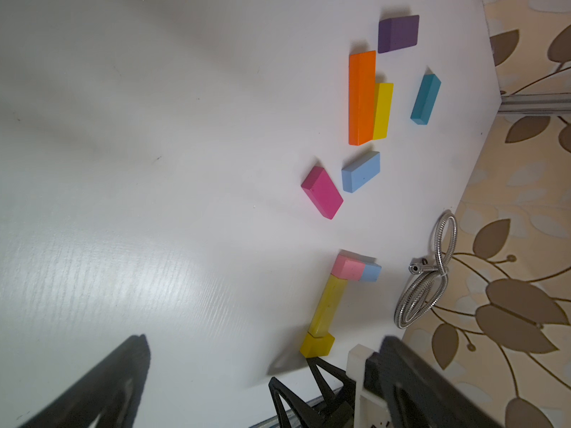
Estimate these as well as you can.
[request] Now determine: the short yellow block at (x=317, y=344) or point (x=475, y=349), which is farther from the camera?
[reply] point (x=475, y=349)
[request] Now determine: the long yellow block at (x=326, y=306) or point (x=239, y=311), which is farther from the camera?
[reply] the long yellow block at (x=326, y=306)
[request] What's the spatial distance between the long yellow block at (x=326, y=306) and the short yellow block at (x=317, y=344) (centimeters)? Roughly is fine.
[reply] about 6 cm
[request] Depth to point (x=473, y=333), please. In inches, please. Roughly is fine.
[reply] about 26 in
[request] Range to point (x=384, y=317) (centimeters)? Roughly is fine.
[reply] about 55 cm
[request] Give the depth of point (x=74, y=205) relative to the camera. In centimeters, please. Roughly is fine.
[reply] about 14 cm
